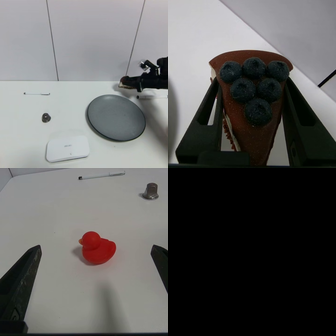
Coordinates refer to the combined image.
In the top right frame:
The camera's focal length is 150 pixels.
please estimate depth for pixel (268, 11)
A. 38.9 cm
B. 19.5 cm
B
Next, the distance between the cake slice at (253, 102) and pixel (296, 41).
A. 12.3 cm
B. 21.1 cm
A
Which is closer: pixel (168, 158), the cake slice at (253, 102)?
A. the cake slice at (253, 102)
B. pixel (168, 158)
A
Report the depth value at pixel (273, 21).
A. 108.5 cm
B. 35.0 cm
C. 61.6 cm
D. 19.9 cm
D
